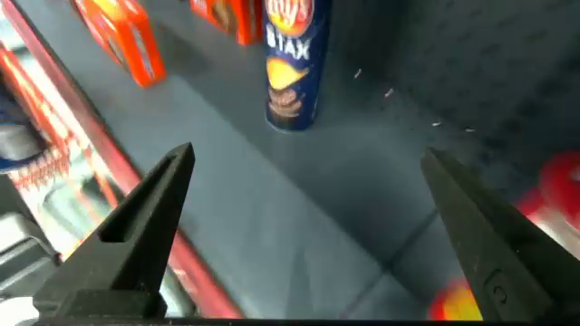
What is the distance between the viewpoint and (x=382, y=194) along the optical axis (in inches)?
12.75

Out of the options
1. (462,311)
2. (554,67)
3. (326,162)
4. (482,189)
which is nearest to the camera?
(482,189)

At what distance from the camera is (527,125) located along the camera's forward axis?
290 mm

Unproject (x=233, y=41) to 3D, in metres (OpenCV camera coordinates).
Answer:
(-0.094, -0.206, 0.505)

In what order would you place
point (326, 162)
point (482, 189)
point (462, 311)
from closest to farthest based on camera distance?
point (482, 189)
point (462, 311)
point (326, 162)

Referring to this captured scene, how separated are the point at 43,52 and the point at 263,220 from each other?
1.536 ft

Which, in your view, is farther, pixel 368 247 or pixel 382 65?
pixel 382 65

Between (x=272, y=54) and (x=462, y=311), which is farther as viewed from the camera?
(x=272, y=54)

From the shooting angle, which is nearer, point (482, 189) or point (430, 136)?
point (482, 189)

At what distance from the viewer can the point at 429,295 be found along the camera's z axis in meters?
0.27

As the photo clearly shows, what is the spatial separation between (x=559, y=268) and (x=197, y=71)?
0.47 meters

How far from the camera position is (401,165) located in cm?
34.6

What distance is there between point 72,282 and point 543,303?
10.2 centimetres

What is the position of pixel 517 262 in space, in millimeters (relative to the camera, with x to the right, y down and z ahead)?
(54, 24, 70)

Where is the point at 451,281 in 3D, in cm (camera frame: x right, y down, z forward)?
(14.9, 10.9, 27.1)

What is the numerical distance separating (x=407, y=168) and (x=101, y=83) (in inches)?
17.29

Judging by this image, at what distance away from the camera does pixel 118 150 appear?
366mm

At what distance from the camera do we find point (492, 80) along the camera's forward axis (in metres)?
0.29

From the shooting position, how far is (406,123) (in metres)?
0.38

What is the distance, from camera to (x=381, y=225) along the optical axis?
0.997ft

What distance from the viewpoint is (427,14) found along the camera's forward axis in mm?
300

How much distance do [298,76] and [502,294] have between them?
0.27m
